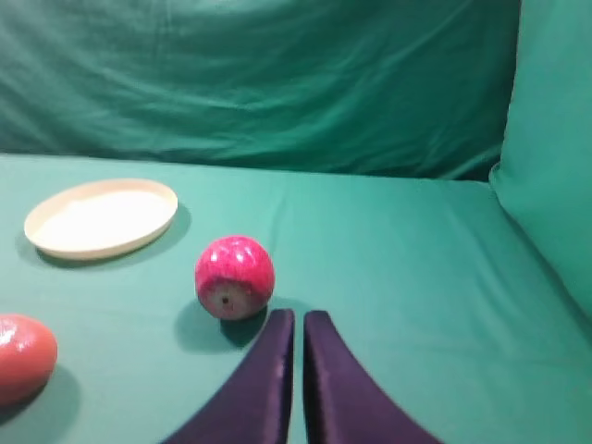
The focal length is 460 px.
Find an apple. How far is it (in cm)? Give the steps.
Pixel: (235, 275)
Endpoints: (234, 235), (234, 319)
Apparent size = 319 − 235 = 84 px
True size ≈ 8.0 cm
Depth = focal length × true size / apparent size = 460 × 8.0 / 84 = 43.8 cm
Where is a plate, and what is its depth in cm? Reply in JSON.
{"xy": [102, 219], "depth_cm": 61.4}
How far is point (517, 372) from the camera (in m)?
0.397
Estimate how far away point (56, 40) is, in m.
0.729
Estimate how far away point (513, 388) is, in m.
0.385
